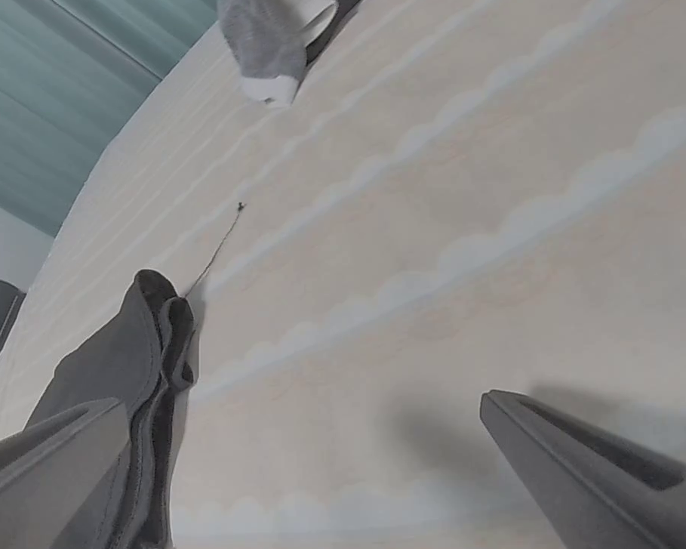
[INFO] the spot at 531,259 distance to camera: 5 in
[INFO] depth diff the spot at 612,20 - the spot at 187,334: -4 in
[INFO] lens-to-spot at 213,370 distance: 9 in
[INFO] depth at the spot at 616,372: 4 in
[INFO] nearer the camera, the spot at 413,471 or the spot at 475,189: the spot at 413,471
